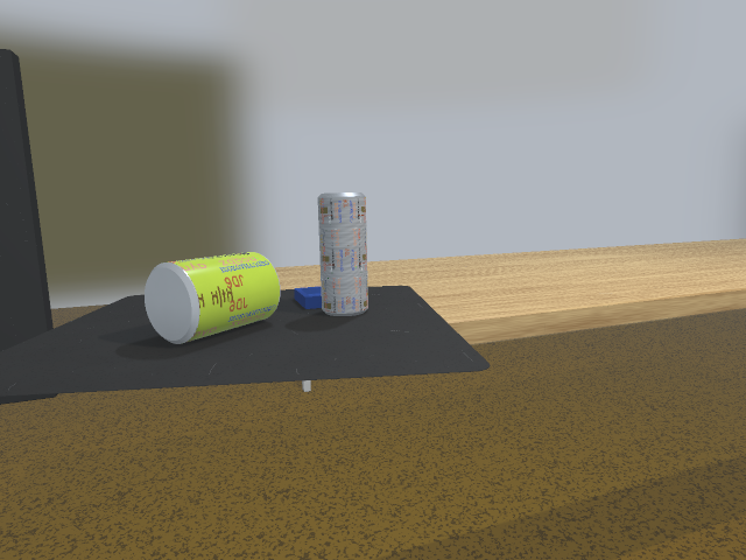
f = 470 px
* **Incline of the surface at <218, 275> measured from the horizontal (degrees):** 52
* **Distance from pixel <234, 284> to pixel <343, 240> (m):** 0.125
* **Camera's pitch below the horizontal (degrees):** 9
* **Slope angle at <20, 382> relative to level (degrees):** 0
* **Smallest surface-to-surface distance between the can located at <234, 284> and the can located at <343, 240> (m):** 0.052
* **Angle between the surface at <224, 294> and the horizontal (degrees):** 80
